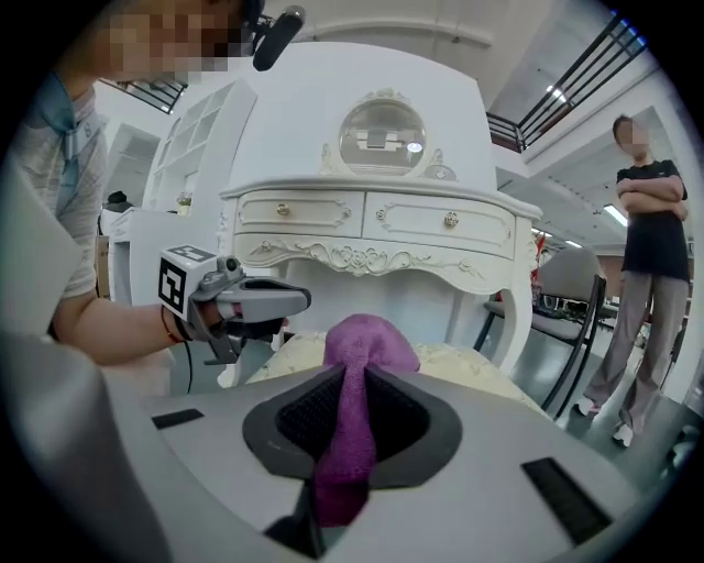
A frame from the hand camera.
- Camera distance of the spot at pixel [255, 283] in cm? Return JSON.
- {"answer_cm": 20.6}
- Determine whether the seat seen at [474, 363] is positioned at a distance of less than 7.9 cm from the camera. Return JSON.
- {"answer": false}
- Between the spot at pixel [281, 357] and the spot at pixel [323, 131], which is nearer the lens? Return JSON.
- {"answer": "spot at pixel [281, 357]"}
